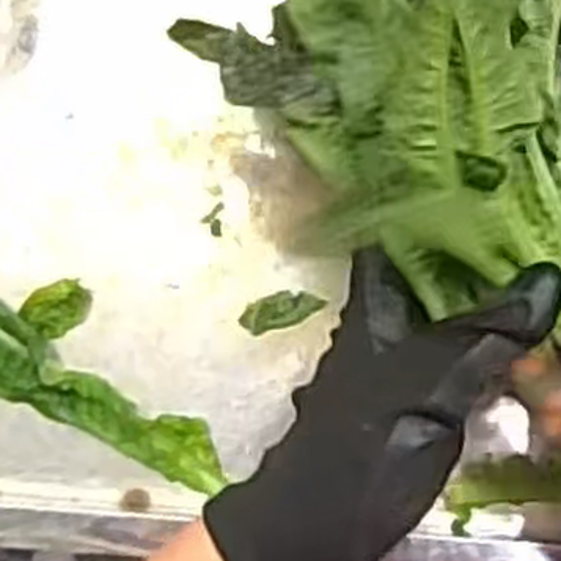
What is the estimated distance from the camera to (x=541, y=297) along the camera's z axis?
365 millimetres

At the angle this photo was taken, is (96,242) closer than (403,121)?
No

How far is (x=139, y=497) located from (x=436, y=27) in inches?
10.21

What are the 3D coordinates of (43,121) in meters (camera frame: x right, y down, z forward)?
(-0.107, -0.072, 0.520)

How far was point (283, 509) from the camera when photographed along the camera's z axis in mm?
382

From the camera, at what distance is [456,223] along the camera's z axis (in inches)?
15.25

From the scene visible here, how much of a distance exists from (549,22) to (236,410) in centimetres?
21.9

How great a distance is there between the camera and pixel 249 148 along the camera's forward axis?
0.509m

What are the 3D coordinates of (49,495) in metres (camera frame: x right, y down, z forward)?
(-0.102, 0.096, 0.517)

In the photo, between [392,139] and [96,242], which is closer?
[392,139]

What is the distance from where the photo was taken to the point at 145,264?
514 millimetres

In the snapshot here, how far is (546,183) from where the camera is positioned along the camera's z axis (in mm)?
412

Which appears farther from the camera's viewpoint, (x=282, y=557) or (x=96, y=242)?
(x=96, y=242)

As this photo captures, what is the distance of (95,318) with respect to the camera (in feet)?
1.697

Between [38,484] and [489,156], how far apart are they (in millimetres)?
257

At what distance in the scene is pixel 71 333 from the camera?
1.691 feet

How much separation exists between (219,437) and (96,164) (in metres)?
0.135

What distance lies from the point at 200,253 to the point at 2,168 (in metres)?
0.099

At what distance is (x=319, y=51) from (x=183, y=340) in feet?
0.543

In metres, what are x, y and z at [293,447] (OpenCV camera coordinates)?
(0.005, 0.058, 0.399)

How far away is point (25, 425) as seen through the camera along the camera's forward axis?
513mm
